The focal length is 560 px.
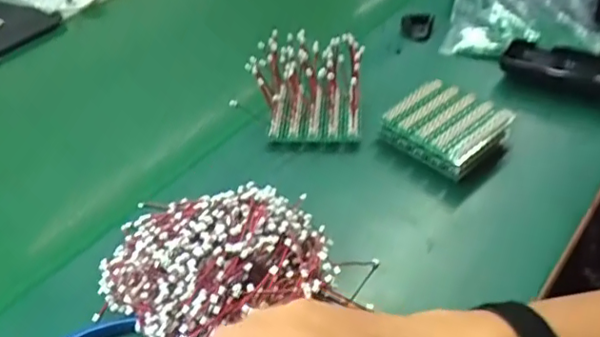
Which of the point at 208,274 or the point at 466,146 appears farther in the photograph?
the point at 466,146

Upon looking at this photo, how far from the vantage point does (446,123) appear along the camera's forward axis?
1.590 feet

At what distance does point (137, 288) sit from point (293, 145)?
20.7 centimetres

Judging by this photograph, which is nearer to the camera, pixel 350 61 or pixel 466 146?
pixel 466 146

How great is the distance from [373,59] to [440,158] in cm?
34.5

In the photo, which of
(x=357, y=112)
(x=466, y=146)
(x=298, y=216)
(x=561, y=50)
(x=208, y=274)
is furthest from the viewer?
(x=561, y=50)

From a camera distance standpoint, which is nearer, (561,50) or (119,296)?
(119,296)

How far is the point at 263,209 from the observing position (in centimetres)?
38.7

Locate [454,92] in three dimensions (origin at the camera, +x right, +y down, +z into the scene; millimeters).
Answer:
(142, -69, 513)

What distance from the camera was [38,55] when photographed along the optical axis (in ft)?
2.784

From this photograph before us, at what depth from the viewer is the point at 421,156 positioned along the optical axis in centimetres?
48.4

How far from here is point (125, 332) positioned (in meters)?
0.376

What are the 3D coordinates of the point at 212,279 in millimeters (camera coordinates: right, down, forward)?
(-56, 71, 358)

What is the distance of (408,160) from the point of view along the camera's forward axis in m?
0.489

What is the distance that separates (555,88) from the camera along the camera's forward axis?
2.026 feet

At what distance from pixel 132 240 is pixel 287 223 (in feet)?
0.379

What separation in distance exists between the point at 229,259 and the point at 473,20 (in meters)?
0.488

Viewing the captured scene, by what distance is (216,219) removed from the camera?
0.386m

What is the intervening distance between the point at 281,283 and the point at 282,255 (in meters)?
0.020

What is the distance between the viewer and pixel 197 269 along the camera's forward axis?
35.4 centimetres

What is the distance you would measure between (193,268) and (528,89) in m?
0.441

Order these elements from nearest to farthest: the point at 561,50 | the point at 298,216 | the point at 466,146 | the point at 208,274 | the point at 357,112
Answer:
the point at 208,274 → the point at 298,216 → the point at 466,146 → the point at 357,112 → the point at 561,50

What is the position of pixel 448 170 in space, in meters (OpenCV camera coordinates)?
(0.123, 0.002, 0.467)
